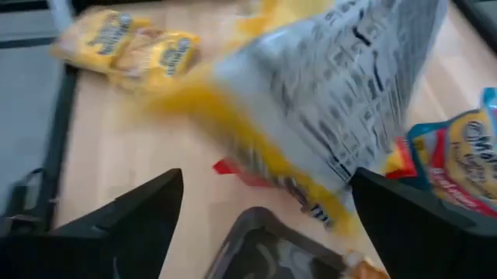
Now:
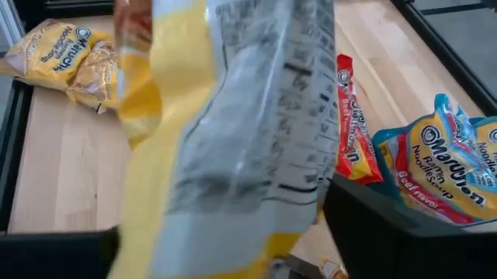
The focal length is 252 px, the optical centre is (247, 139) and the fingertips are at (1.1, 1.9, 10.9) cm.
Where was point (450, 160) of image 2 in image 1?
[494, 158]
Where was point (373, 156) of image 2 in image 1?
[407, 150]
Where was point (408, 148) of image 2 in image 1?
[447, 144]
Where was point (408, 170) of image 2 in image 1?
[444, 167]
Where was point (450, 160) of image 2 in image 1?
[494, 159]
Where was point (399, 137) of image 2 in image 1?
[438, 132]
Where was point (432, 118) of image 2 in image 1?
[476, 114]
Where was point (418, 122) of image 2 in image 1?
[461, 117]
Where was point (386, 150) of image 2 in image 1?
[422, 145]
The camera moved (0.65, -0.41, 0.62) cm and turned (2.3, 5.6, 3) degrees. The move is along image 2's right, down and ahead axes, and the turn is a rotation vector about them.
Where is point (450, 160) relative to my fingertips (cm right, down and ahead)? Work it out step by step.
Match in image 1: (494, 158)
Lens distortion: small
With the camera's turn undone = (494, 158) rotated by (-2.3, -5.6, -3) degrees = (451, 155)
Shift in y = 155 - 160 = -5 px, too small to triangulate
Depth ≈ 24.2 cm
Right of the camera ≈ 19.8 cm
Down from the camera ≈ 2.0 cm
Offset = (right, down, depth) - fingertips = (19.8, 2.0, 24.2) - (1.1, 1.9, 10.9) = (18.7, 0.1, 13.3) cm
Between the fingers? no
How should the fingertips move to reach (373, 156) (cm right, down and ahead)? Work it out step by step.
Match in image 1: (407, 150)
Lens distortion: small
With the camera's turn undone = (407, 150) rotated by (-2.3, -5.6, -3) degrees = (375, 152)
Shift in y = 152 - 156 = -4 px, too small to triangulate
Depth ≈ 26.7 cm
Right of the camera = (x - centre x) × depth / focal length = (373 - 247) × 26.7 / 252 = 13.3 cm
Down from the camera = (y - centre y) × depth / focal length = (156 - 139) × 26.7 / 252 = 1.8 cm
Offset = (right, down, depth) - fingertips = (13.3, 1.8, 26.7) - (1.1, 1.9, 10.9) = (12.2, -0.1, 15.8) cm
Between the fingers? no
